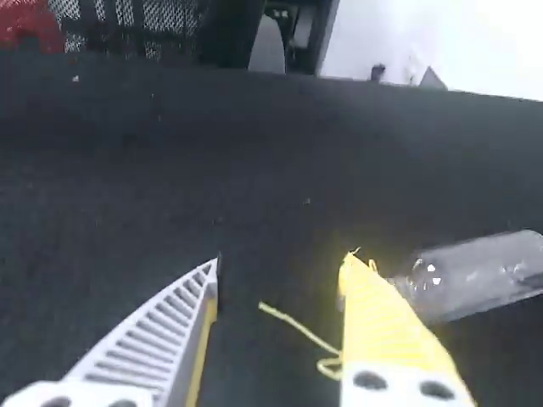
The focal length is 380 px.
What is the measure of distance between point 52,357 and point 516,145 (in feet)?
1.425

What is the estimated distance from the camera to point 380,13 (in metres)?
1.558

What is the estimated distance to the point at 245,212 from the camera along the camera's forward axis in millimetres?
280

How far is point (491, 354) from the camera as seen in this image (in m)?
0.225

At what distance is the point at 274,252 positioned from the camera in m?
0.258

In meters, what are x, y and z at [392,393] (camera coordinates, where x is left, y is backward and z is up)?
(-0.025, -0.072, -0.036)

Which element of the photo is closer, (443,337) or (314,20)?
(443,337)

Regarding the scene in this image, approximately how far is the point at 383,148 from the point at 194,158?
6.84 inches

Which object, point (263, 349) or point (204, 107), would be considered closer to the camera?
point (263, 349)

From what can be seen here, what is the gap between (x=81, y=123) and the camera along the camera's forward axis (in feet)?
1.080

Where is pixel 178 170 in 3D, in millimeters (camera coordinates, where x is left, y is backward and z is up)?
(64, -302, 23)

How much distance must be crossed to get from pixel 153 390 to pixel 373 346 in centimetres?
5.0

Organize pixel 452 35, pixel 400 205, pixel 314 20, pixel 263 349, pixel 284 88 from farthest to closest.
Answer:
pixel 314 20 > pixel 452 35 > pixel 284 88 > pixel 400 205 > pixel 263 349

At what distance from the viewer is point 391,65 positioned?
1647 mm

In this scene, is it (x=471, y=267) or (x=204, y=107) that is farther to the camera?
(x=204, y=107)

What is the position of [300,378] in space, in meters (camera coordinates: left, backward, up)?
(-0.021, -0.203, -0.093)

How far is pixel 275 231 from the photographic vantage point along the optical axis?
271mm

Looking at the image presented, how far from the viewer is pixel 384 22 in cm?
157.2

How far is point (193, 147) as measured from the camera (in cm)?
32.5

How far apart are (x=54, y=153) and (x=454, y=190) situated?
0.326 meters

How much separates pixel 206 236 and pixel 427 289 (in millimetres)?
141

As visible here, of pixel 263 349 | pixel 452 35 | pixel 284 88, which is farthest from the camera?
pixel 452 35

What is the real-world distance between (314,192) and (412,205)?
80 mm
